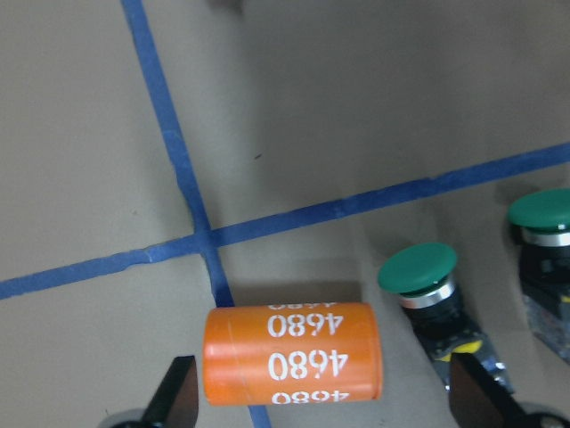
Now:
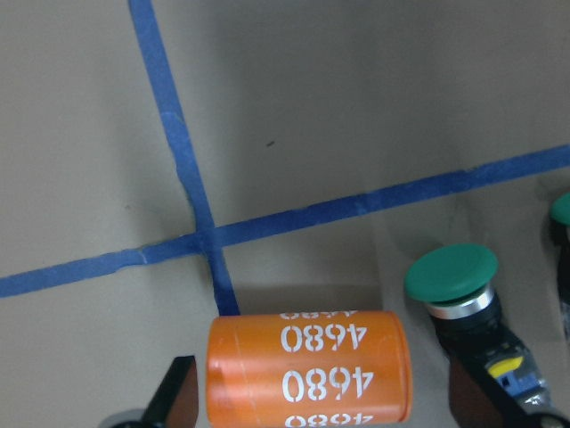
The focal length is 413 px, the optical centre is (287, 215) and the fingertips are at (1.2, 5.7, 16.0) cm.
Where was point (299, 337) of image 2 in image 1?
[284, 324]
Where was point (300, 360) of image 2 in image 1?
[284, 344]
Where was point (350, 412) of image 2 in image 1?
[328, 389]
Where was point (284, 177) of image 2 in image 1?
[271, 186]
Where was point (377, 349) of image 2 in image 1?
[351, 335]
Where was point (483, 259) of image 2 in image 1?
[444, 255]
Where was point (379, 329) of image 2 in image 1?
[354, 317]
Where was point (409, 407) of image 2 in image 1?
[380, 386]
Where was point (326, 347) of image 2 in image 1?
[307, 333]
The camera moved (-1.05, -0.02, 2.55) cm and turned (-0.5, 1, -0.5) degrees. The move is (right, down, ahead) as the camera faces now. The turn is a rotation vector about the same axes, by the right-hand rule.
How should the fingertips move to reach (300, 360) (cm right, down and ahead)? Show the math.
Same point in image 1: (284, 344)
Lens distortion: small
Corrected for the turn = (284, 344) rotated by (0.5, -1, 0.5) degrees = (276, 340)
Shift in x = 276 − 300 = -24 px
Pixels from centre = 276 − 287 = -11 px
Depth = (focal length × move right − pixels from centre × move ahead) / shift = (413 × (-1.05) − (-11) × 2.55) / (-24) = (-433.65 − (-28.05)) / (-24) = -405.6 / (-24) = 16.9 cm
Right of the camera = (x − centre x) × depth / focal length = (300 − 287) × 16.9 / 413 = 0.5 cm
Down from the camera = (y − centre y) × depth / focal length = (360 − 215) × 16.9 / 413 = 5.9 cm
Offset = (right, down, depth) − fingertips = (0.5, 5.9, 16.9) − (1.2, 5.7, 16.0) = (-0.7, 0.2, 0.9) cm
If I closed now, would that point be between the fingertips? maybe
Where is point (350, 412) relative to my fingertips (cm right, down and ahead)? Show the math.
Same point in image 1: (328, 389)
Lens distortion: small
Corrected for the turn = (328, 389) rotated by (0.5, -1, 0.5) degrees = (319, 385)
Shift in x = 319 − 350 = -31 px
Pixels from centre = 319 − 287 = 32 px
Depth = (focal length × move right − pixels from centre × move ahead) / shift = (413 × (-1.05) − 32 × 2.55) / (-31) = (-433.65 − 81.6) / (-31) = -515.25 / (-31) = 16.6 cm
Right of the camera = (x − centre x) × depth / focal length = (350 − 287) × 16.6 / 413 = 2.5 cm
Down from the camera = (y − centre y) × depth / focal length = (412 − 215) × 16.6 / 413 = 7.9 cm
Offset = (right, down, depth) − fingertips = (2.5, 7.9, 16.6) − (1.2, 5.7, 16.0) = (1.3, 2.2, 0.6) cm
If I closed now, would that point be between the fingertips? no
